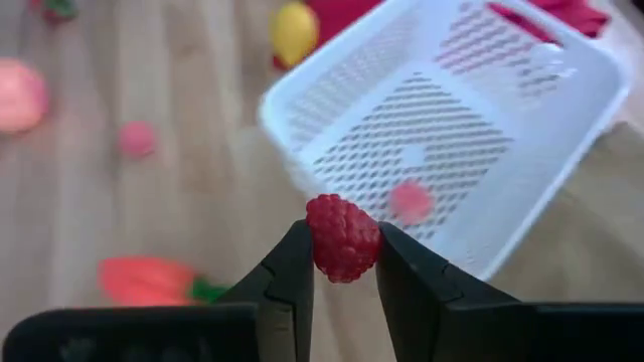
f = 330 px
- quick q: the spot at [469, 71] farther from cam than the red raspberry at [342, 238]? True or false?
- True
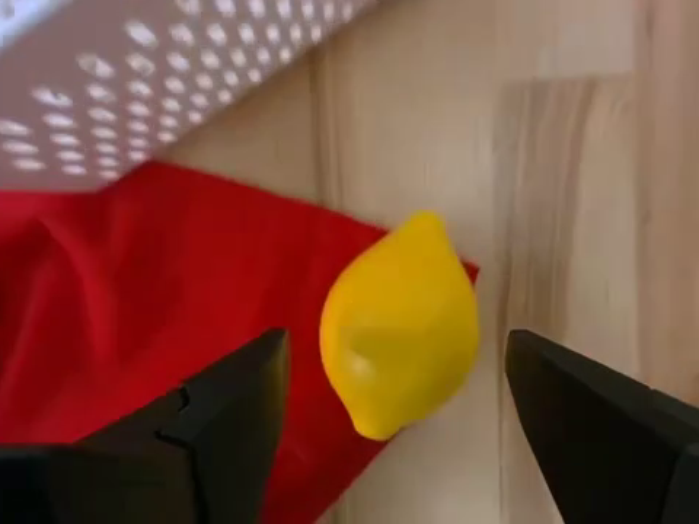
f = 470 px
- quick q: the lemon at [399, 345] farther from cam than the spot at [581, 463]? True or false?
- True
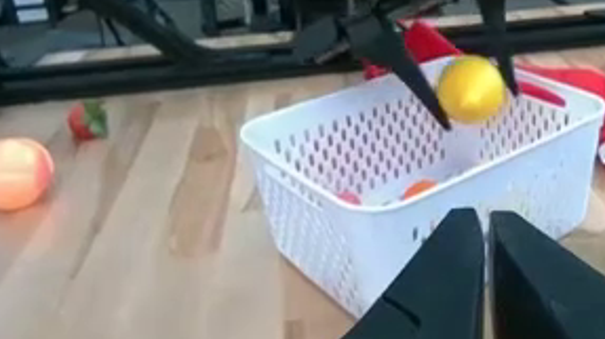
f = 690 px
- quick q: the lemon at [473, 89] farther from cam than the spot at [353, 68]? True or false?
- False
